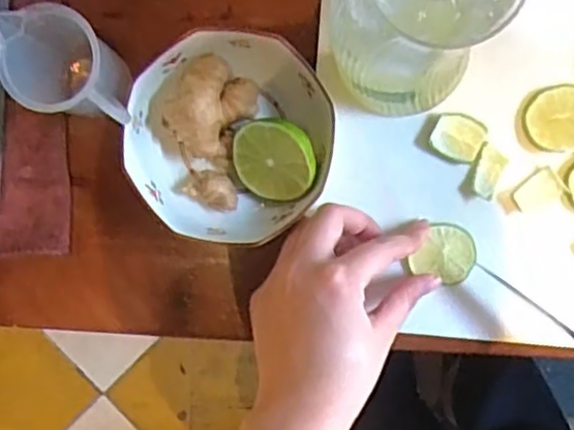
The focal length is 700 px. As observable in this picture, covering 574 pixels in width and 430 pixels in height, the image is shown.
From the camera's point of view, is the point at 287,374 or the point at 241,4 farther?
the point at 241,4

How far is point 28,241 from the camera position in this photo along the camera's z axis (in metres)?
0.426

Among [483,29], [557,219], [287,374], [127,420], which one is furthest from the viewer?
[127,420]

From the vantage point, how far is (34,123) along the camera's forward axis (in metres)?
0.430

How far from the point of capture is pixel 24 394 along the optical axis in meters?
1.223

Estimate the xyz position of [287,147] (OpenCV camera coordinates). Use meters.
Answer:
(0.000, -0.037, 0.385)

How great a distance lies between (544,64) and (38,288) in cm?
33.6

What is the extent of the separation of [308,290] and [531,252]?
0.470 feet

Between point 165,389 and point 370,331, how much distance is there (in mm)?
866

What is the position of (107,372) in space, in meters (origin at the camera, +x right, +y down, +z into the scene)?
(-0.305, 0.267, 1.169)

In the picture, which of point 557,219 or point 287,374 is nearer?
point 287,374

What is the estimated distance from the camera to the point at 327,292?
35.1 cm

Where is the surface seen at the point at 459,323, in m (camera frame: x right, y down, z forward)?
(0.102, 0.064, 0.415)

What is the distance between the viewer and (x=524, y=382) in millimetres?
884

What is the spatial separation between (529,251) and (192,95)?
214 millimetres

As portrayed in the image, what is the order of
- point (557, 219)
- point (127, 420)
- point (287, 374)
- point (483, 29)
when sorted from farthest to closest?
point (127, 420) > point (557, 219) > point (287, 374) > point (483, 29)

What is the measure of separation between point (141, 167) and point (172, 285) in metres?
0.080

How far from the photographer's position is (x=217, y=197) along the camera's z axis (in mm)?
407

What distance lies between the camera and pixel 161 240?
435 millimetres

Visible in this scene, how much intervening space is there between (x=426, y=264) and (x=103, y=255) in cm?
20.0

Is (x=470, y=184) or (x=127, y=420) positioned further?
(x=127, y=420)

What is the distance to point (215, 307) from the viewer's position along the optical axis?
1.416 ft

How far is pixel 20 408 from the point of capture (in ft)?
4.002
